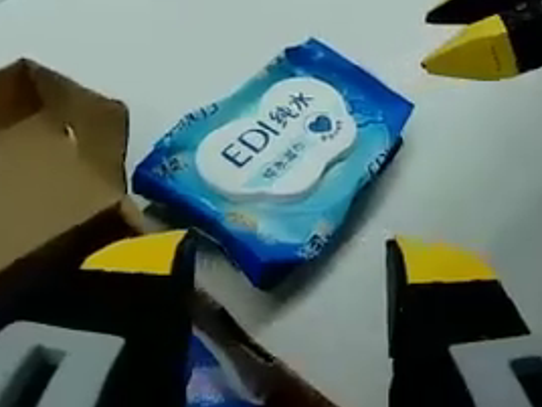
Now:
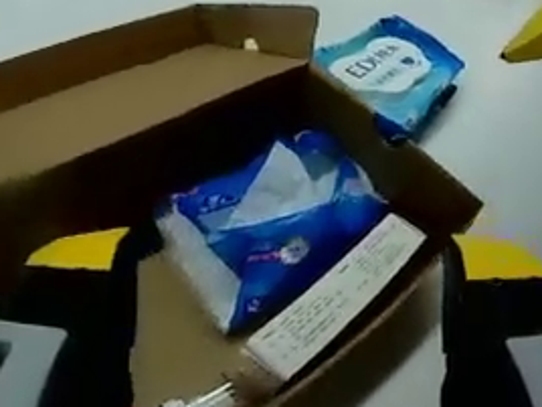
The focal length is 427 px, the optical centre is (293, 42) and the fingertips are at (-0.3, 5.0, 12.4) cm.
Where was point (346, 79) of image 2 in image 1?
[218, 175]
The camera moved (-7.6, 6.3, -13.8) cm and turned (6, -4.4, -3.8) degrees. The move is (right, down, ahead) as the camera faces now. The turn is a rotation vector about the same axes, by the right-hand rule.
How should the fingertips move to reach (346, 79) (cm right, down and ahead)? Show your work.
In image 1: (218, 175)
Lens distortion: small
Corrected for the turn = (218, 175) rotated by (-6, 4.4, 3.8) degrees = (239, 220)
Parallax in y = 220 - 79 = 141 px
Pixels from centre = 220 - 42 = 178 px
Depth = (focal length * move down - pixels from centre * move ahead) / parallax = (427 * 6.3 - 178 * (-13.8)) / 141 = (2690.1 - (-2456.4)) / 141 = 5146.5 / 141 = 36.5 cm
Right of the camera = (x - centre x) * depth / focal length = (346 - 293) * 36.5 / 427 = 4.5 cm
Down from the camera = (y - centre y) * depth / focal length = (79 - 42) * 36.5 / 427 = 3.2 cm
From the fingertips = (right, down, depth) - fingertips = (4.5, 3.2, 36.5) - (-0.3, 5.0, 12.4) = (4.8, -1.8, 24.1) cm
Would the fingertips close on that exact spot? no
